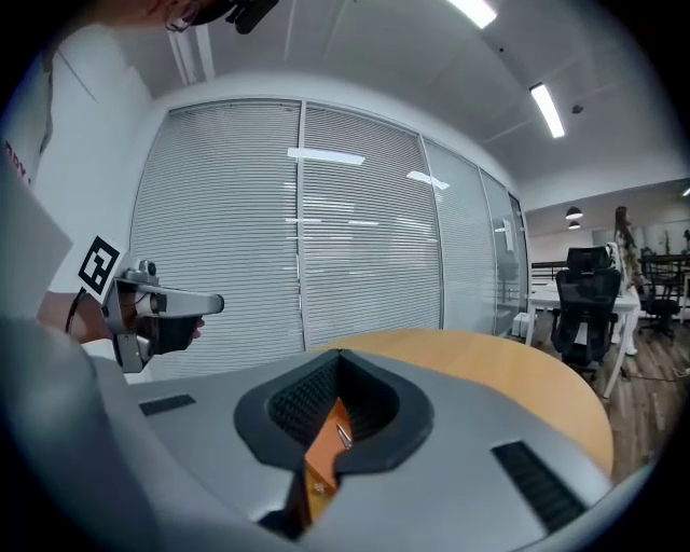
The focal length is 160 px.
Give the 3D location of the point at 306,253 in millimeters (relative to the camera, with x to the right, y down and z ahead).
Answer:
(-211, -106, 891)

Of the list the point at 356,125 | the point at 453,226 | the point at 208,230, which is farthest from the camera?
the point at 453,226

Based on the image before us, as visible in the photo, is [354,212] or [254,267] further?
[354,212]

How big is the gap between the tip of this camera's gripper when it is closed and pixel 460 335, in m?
0.84

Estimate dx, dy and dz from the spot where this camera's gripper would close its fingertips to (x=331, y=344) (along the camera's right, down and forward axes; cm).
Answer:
(-5.7, 29.7, 65.0)

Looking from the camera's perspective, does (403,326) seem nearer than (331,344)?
No

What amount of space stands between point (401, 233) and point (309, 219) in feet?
2.08

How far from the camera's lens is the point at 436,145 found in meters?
1.31

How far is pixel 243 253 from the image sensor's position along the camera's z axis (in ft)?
2.61

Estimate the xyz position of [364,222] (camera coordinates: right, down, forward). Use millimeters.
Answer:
(129, -321, 1010)

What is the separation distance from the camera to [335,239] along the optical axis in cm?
94.6

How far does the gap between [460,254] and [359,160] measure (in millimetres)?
1196

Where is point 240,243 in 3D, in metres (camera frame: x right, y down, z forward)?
(-0.562, -0.162, 0.790)

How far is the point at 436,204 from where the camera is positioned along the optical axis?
47.73 inches

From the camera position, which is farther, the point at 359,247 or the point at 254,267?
the point at 359,247

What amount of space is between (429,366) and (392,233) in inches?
33.12

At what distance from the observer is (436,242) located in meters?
1.21

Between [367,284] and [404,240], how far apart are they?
426 mm

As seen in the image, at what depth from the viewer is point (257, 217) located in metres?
0.82

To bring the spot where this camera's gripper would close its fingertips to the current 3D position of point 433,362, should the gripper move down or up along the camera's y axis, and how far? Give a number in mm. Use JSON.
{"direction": "down", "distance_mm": 268}

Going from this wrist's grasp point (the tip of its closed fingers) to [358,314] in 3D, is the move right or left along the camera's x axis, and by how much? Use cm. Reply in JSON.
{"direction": "right", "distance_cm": 9.2}

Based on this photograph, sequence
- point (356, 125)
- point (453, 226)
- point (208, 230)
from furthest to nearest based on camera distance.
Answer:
point (453, 226), point (356, 125), point (208, 230)

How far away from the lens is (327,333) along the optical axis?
92.0 cm

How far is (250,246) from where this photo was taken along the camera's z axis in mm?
808

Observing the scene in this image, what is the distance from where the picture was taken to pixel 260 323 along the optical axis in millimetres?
821

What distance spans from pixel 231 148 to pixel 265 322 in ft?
3.60

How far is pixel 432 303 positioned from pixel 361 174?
1.11 meters
